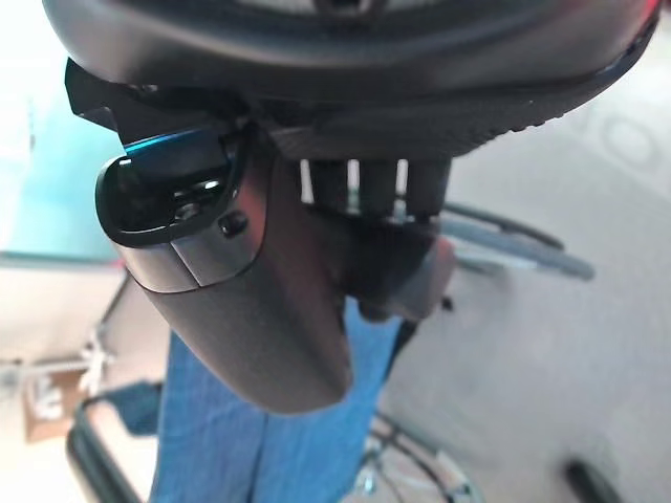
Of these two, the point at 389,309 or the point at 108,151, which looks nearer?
the point at 389,309

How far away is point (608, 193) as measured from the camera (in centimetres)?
66.5

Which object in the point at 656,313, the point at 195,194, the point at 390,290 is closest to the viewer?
the point at 195,194

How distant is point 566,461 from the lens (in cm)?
68.0

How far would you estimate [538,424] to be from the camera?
717mm

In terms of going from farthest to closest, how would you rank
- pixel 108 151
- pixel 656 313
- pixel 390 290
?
1. pixel 108 151
2. pixel 656 313
3. pixel 390 290

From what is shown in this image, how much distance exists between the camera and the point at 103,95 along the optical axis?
5.7cm

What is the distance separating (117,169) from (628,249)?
0.860 meters

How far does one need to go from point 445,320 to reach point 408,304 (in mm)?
837

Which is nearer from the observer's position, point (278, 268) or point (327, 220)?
point (278, 268)

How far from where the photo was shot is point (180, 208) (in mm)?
61

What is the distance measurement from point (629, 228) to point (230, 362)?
2.766ft

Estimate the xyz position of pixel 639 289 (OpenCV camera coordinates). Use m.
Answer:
(0.601, 0.055, 0.626)

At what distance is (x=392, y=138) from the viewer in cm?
7.2

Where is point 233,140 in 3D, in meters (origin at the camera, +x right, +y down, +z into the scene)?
(-0.020, -0.023, 0.061)

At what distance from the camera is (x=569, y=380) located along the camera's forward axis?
687 millimetres

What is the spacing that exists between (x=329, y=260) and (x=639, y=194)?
816 millimetres

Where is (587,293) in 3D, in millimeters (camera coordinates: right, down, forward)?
(540, 68, 680)

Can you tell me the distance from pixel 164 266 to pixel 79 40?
37 mm

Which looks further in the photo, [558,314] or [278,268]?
[558,314]

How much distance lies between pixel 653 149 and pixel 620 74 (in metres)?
0.819

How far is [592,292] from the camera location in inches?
26.49

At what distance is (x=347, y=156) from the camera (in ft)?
0.272
